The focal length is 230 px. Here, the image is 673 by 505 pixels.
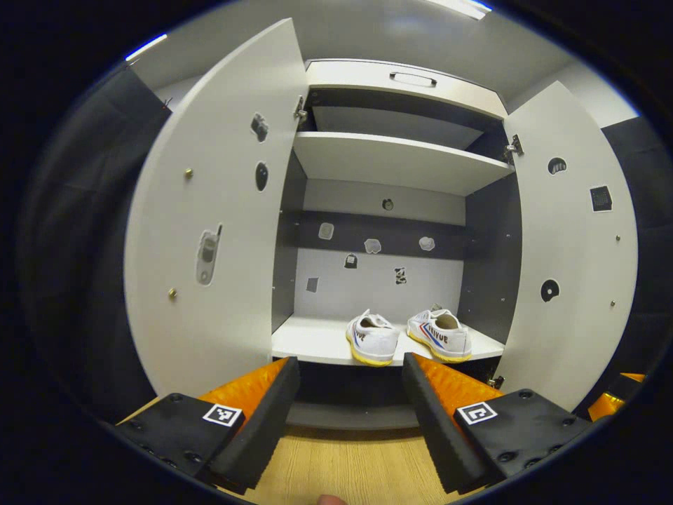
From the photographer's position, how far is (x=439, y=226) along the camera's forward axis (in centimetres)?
61.6

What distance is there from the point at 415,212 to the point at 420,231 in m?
0.066

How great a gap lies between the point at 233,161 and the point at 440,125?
1.891 ft

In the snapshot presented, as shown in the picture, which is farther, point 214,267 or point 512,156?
point 512,156

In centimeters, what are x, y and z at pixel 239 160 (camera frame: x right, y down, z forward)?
(-10.6, -11.3, 20.7)

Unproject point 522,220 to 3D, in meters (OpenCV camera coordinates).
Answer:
(0.370, -0.076, 0.330)

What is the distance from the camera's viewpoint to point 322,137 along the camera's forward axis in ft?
1.312

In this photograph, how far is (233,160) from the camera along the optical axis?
19.6cm

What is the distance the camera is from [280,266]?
474 millimetres

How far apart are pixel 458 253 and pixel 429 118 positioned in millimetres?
460

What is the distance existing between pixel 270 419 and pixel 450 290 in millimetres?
658

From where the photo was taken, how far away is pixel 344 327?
0.536m

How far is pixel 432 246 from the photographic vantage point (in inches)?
24.30

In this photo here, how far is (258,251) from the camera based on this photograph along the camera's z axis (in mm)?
294

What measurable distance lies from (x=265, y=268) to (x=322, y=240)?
32.1cm

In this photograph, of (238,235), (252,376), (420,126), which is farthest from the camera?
(420,126)

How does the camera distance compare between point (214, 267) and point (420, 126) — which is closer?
point (214, 267)

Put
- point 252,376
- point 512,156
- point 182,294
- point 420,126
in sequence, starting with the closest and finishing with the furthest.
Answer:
point 252,376 → point 182,294 → point 512,156 → point 420,126

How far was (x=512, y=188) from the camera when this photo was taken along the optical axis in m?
0.366

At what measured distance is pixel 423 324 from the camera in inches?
16.02

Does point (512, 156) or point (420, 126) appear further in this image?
point (420, 126)

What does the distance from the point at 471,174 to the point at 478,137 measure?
0.633 feet

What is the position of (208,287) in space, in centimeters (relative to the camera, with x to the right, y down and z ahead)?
(-11.8, 3.6, 18.0)
